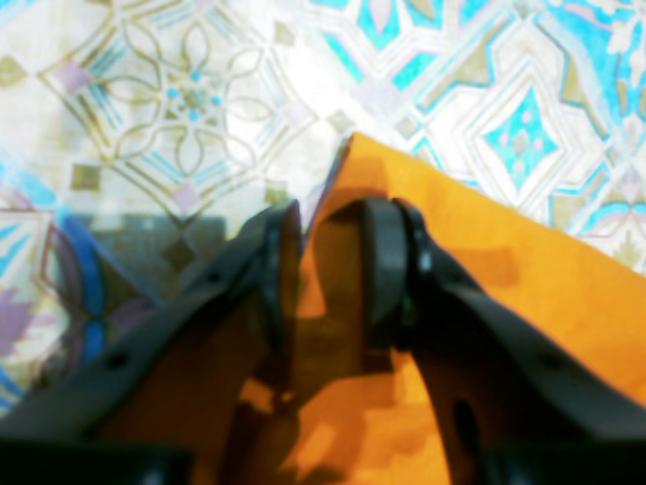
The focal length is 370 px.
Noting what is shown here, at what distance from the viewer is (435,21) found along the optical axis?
5.49 inches

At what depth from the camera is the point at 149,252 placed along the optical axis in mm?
114

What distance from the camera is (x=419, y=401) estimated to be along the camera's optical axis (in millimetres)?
121

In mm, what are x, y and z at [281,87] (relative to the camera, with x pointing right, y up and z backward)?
(-14, 53, -125)

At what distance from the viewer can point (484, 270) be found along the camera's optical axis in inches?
5.05

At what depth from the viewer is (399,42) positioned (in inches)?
5.34

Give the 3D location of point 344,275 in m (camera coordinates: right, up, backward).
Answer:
(0.007, -0.010, -0.116)

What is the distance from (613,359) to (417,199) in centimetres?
10.9

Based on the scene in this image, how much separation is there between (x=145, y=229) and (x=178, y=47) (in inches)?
2.30

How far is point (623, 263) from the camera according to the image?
157mm

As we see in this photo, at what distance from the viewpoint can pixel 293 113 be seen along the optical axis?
12.6 centimetres

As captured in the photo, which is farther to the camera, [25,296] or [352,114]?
[352,114]

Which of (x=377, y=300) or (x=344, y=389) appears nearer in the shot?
(x=377, y=300)

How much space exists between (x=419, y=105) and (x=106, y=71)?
0.104m

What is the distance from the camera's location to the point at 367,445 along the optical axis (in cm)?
11.9

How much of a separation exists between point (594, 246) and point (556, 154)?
4.4 centimetres

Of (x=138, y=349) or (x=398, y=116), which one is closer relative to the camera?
(x=138, y=349)

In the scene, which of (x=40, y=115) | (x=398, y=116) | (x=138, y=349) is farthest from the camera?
(x=398, y=116)

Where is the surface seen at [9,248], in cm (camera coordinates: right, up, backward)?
(-8.7, -0.2, -10.6)

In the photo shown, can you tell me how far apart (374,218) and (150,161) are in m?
0.072

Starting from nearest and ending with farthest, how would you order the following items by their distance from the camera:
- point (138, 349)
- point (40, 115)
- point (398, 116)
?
point (138, 349), point (40, 115), point (398, 116)

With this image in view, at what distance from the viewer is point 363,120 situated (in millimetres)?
131

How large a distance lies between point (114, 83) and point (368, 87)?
0.268ft
